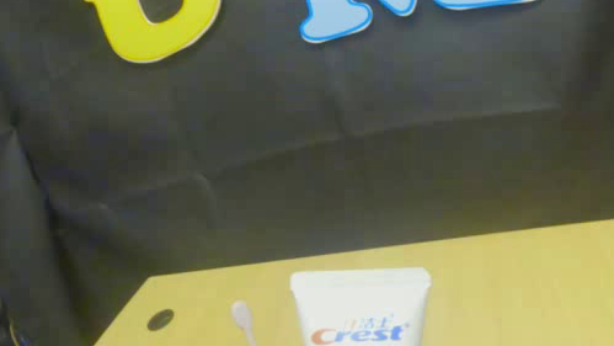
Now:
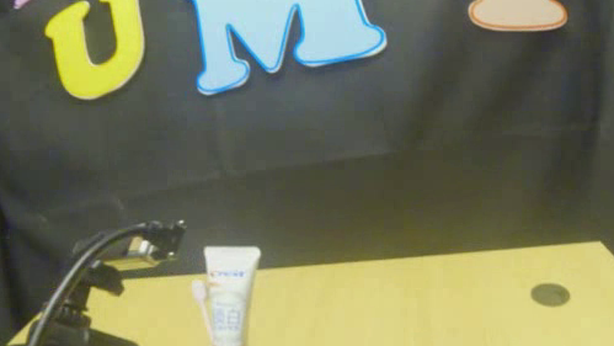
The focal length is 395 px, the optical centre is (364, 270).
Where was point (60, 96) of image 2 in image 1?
[112, 64]
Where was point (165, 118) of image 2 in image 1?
[258, 75]
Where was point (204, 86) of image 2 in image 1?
[311, 34]
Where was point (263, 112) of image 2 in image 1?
[394, 62]
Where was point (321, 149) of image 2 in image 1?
[473, 104]
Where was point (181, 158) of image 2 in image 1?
[287, 119]
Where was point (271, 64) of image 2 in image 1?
[402, 6]
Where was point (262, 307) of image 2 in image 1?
[430, 291]
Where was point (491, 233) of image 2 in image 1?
out of view
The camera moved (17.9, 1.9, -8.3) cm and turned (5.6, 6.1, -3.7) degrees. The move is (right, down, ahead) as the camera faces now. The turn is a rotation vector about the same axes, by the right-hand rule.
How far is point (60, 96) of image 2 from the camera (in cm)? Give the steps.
Match in image 1: (112, 64)
Lens distortion: too large to triangulate
Depth by eye ≈ 60.5 cm
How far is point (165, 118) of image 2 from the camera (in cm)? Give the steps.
Match in image 1: (258, 75)
Lens distortion: too large to triangulate
Depth by eye ≈ 63.3 cm
